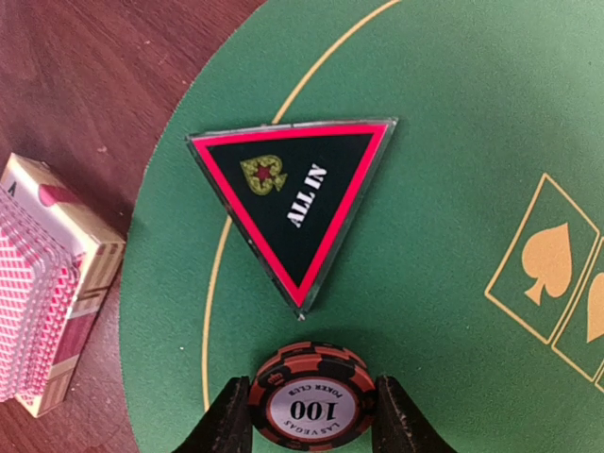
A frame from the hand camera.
How far does the spot at pixel (289, 187) lie from the point of view of this shot in centimeters? Answer: 9.3 centimetres
Tell me the distance from the viewpoint to the spot at pixel (177, 387). [centimeters] Answer: 10.0 centimetres
How far is the spot at pixel (289, 187) located from the spot at pixel (292, 89) in centimeters? Answer: 3.8 centimetres
Let me check the distance from the spot at pixel (177, 387) to the spot at pixel (281, 281). [centimeters] Answer: 5.9 centimetres
Tell me the distance from the viewpoint to the spot at pixel (289, 13). [centimeters] Answer: 10.7 centimetres
Work out how far the spot at pixel (292, 89) is from the camera's viewpoint. [centimeters] Answer: 10.5 centimetres
Checking: how far is the spot at pixel (40, 286) from my camera right now in centimeters? Answer: 7.2 centimetres
